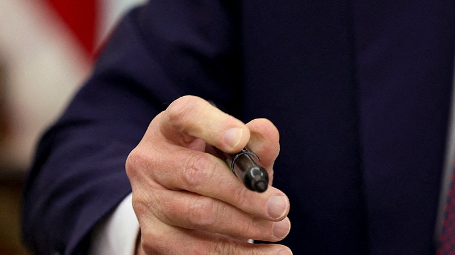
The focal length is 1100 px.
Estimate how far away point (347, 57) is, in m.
0.918
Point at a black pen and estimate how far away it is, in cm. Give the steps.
Pixel: (248, 169)
Opposite edges: (233, 154), (266, 189)
Apparent size = √((266 - 233)² + (189 - 154)²) = 48 px
Real size ≈ 2.5 cm
Depth = focal length × real size / apparent size = 1100 × 2.5 / 48 = 57.3 cm
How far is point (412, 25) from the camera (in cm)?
89.9
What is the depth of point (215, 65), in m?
0.984
